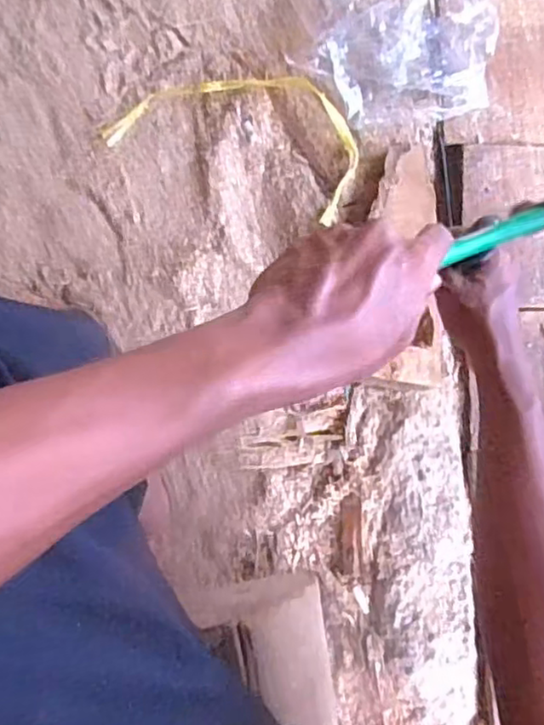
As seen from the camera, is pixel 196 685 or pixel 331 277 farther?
pixel 196 685

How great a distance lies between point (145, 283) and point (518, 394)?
16.98 inches

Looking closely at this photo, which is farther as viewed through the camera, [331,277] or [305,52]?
[305,52]

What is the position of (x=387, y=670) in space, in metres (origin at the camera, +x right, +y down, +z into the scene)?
(0.119, 0.315, 0.679)

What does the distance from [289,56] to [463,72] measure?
0.643 feet

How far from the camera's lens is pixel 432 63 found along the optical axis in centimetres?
72.1

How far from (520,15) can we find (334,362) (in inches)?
24.95

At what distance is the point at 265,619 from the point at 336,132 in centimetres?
50.6

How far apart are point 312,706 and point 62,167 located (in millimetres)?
607

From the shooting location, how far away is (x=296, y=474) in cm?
72.0

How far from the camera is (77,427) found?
245mm

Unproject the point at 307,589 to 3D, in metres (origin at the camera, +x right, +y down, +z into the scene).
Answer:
(0.033, 0.207, 0.606)

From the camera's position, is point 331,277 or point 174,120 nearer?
point 331,277

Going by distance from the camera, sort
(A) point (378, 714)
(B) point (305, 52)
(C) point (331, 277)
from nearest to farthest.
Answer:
(C) point (331, 277), (A) point (378, 714), (B) point (305, 52)

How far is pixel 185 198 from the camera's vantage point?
74.0 cm

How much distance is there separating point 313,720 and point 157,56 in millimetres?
700

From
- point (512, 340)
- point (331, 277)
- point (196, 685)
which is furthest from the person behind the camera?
point (512, 340)

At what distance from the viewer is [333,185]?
725mm

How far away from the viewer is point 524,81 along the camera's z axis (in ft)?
2.392

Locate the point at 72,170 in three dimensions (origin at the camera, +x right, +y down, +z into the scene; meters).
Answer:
(-0.224, -0.217, 0.747)

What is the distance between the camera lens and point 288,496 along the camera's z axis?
717 millimetres

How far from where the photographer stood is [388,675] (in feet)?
2.221

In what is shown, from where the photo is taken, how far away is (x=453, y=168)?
28.52 inches
